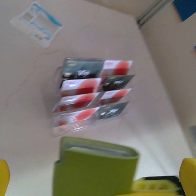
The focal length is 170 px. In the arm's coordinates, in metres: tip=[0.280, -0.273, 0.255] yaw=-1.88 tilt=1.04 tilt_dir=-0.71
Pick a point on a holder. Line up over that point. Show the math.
Holder: at (93, 174)
Spot straight below the gripper: (11, 182)
Offset right in the picture ≈ 0.051 m
Offset up in the picture ≈ 0.005 m
Picture right, in the arm's axes = (cos(yaw), sin(yaw)) = (cos(-1.88), sin(-1.88)) = (-0.304, -0.953)
Picture up, in the arm's axes = (-sin(yaw), cos(yaw)) = (0.953, -0.304)
Move = offset right × picture right + offset up × picture up = 0.051 × (-0.304, -0.953) + 0.005 × (0.953, -0.304) = (-0.011, -0.050) m
Target = tip + move = (0.280, -0.273) + (-0.011, -0.050) = (0.269, -0.323) m
Distance to move = √((-0.011)² + (-0.050)²) = 0.051 m
Lined up before moving (within 0.02 m)? 0.051 ≥ 0.02, so no
